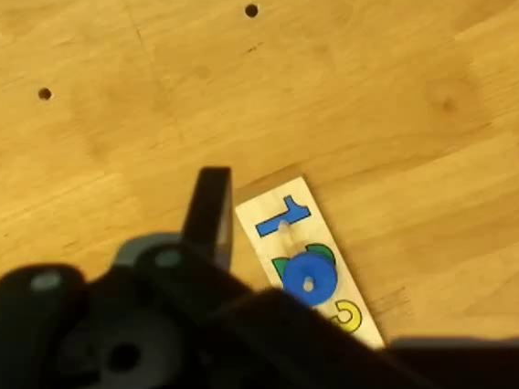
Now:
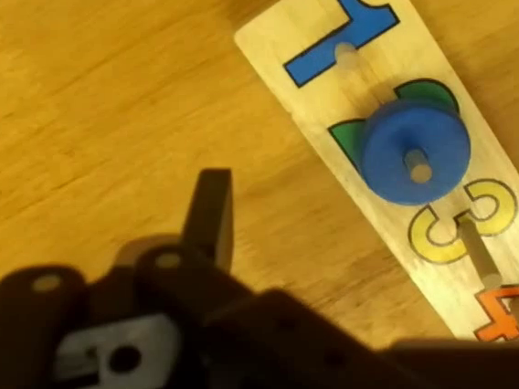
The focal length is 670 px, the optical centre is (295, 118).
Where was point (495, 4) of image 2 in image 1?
[360, 214]
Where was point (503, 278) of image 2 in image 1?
hidden
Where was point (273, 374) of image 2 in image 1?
on the gripper
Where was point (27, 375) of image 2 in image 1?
on the gripper
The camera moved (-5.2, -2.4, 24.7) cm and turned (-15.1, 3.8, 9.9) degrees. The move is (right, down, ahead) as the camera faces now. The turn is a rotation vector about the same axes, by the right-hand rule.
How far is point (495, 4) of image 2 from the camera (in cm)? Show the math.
Match in image 1: (360, 214)
Lens distortion: small
With the camera's turn undone = (360, 214) rotated by (15.1, -3.8, -9.9) degrees = (315, 28)
Shift in x = 315 − 495 = -180 px
Pixels from centre = 315 − 295 = 20 px
Depth = (focal length × move right − pixels from centre × move ahead) / shift = (670 × (-5.2) − 20 × 24.7) / (-180) = (-3484 − 494) / (-180) = -3978 / (-180) = 22.1 cm
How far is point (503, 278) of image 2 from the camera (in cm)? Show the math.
Match in image 1: hidden, so can't triangulate
Depth ≈ 25.3 cm
